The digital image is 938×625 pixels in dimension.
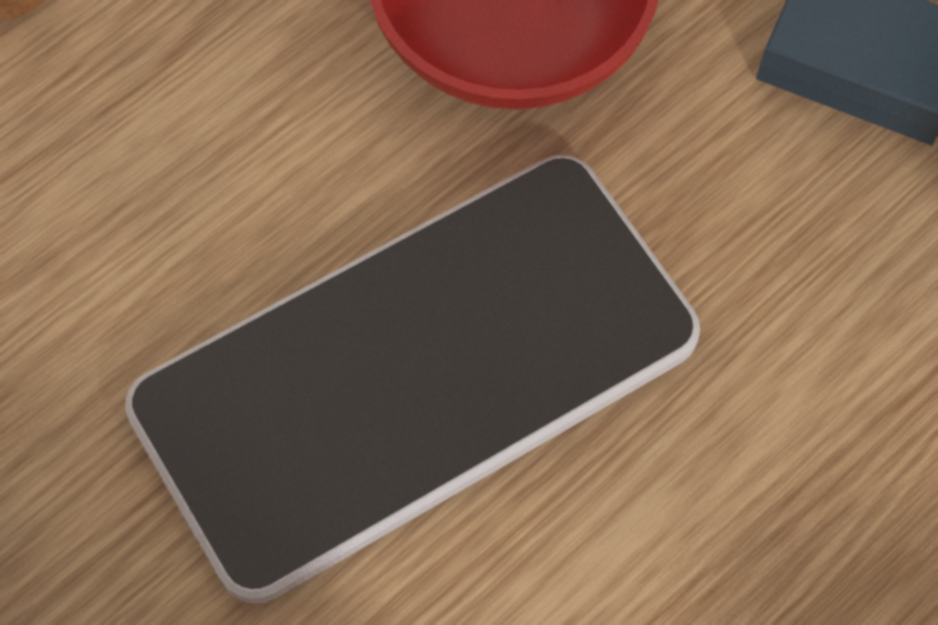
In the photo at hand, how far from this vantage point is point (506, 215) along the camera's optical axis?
52.1 centimetres

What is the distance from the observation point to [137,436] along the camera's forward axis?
1.632ft

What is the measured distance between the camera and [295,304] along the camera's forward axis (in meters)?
0.508

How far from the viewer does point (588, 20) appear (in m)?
0.552

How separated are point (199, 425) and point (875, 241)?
19.8 cm

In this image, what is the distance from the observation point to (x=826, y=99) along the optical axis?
0.542 meters

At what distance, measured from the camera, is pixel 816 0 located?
1.770 ft

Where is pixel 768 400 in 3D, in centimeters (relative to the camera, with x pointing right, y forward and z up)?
(8.2, 50.8, -2.4)

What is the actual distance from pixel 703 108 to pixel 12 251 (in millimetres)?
204

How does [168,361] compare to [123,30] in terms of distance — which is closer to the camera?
[168,361]

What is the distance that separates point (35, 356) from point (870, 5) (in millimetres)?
259

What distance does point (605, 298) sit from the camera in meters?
0.511

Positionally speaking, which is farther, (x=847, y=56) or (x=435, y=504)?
(x=847, y=56)

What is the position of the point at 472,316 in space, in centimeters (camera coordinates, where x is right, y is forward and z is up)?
(0.1, 50.8, -0.1)

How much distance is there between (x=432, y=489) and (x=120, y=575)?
8.5cm

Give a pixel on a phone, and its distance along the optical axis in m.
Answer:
[408,375], 0.500 m

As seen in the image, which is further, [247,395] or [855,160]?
[855,160]

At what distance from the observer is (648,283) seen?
1.682 ft
